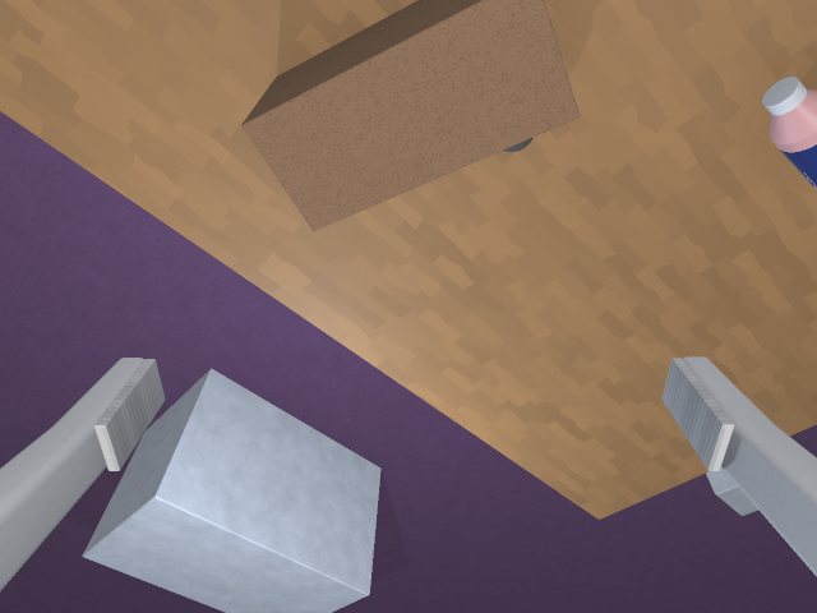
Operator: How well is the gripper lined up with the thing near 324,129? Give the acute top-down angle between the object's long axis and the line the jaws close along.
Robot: 26°.
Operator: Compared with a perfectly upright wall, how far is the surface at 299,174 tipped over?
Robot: 90°.
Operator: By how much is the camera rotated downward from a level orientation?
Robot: 51°.
